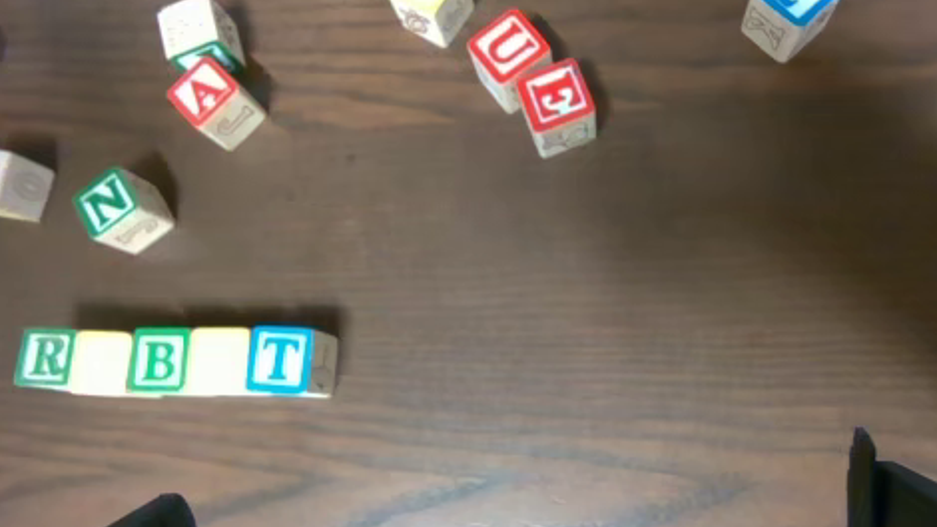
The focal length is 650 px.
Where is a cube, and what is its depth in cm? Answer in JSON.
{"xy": [511, 52], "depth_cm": 30.3}
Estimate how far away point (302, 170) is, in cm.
34.2
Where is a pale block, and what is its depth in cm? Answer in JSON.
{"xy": [2, 184], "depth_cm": 33.5}
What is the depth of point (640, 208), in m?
0.312
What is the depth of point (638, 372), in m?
0.298
